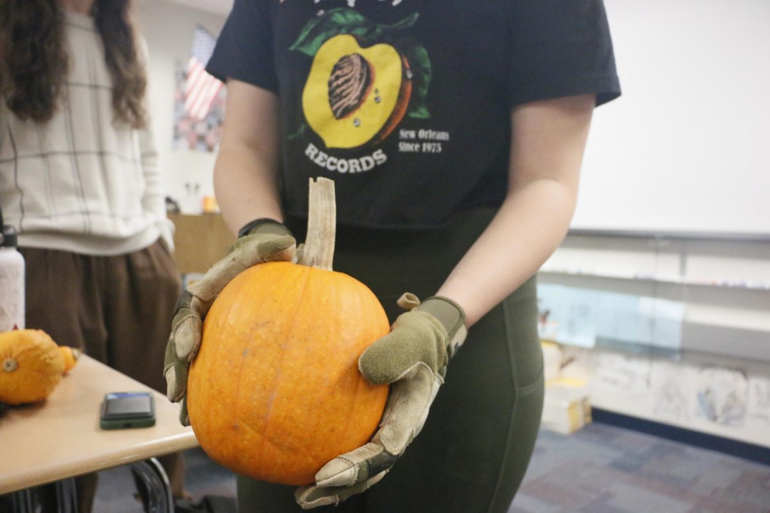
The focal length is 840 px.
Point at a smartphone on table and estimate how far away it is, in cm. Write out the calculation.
Pixel: (127, 411)
Edge pixels: (101, 413), (154, 408)
Size in pixels = sqrt((154 - 101)^2 + (413 - 408)^2) = 53 px
Actual size: about 6.8 cm
Distance = focal length * actual size / size in pixels = 840 * 6.8 / 53 = 107.8 cm
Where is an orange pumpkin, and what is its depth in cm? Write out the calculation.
Pixel: (286, 370)
Edge pixels: (251, 477), (332, 239)
Size in pixels = sqrt((332 - 251)^2 + (477 - 239)^2) = 251 px
Actual size: about 22.6 cm
Distance = focal length * actual size / size in pixels = 840 * 22.6 / 251 = 75.6 cm
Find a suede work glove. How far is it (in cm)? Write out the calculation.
Pixel: (208, 290)
Edge pixels: (166, 394), (271, 219)
Size in pixels = sqrt((271 - 166)^2 + (394 - 219)^2) = 204 px
Actual size: about 19.6 cm
Distance = focal length * actual size / size in pixels = 840 * 19.6 / 204 = 80.7 cm
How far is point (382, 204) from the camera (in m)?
0.924
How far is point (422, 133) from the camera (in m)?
0.920
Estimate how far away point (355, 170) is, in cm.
94.1
